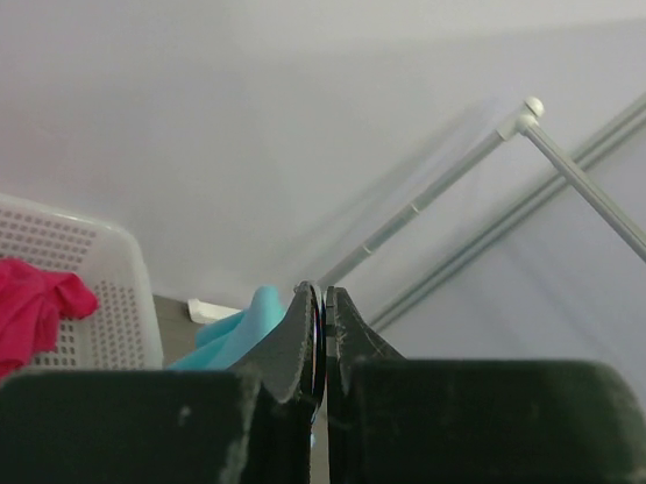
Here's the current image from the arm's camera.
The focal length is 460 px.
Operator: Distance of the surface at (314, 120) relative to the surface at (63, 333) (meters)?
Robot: about 0.410 meters
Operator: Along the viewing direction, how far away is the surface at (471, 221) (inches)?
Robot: about 33.1 inches
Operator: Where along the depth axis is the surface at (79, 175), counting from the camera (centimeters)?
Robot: about 54.2 centimeters
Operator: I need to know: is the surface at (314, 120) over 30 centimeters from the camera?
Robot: yes
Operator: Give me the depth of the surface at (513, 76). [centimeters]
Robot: about 62.5 centimeters
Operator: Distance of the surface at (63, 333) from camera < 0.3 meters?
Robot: no
